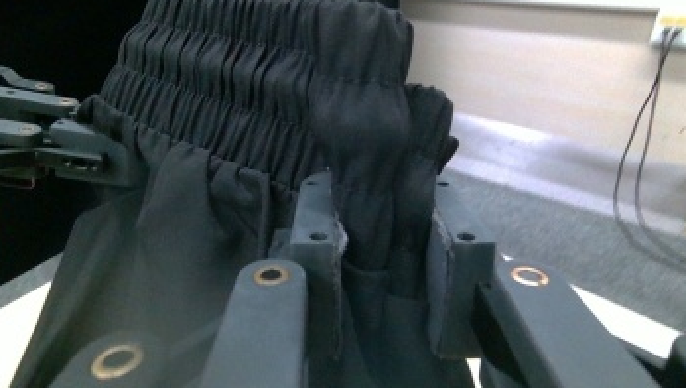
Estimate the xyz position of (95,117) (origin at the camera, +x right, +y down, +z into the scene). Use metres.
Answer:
(-0.104, -0.032, 0.177)

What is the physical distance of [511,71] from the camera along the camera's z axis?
144.6cm

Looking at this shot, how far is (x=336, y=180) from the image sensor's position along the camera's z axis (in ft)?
0.323

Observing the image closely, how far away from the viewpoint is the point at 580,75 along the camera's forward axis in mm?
1323

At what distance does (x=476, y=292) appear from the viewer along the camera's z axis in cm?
7.8

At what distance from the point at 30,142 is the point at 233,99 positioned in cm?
8.8

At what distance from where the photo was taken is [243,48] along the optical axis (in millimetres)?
142

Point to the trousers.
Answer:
(215,213)

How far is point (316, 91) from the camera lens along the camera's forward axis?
4.27 inches

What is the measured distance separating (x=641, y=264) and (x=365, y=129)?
1.499 meters

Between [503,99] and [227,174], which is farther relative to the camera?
[503,99]

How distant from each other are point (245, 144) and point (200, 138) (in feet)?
0.074

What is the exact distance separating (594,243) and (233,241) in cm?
149.7

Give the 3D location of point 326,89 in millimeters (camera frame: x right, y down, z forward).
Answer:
(-4, -25, 103)

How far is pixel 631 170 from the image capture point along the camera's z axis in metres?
1.380

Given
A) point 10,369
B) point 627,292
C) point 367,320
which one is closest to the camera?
point 367,320

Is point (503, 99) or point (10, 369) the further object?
point (503, 99)

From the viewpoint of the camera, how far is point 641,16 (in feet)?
3.784
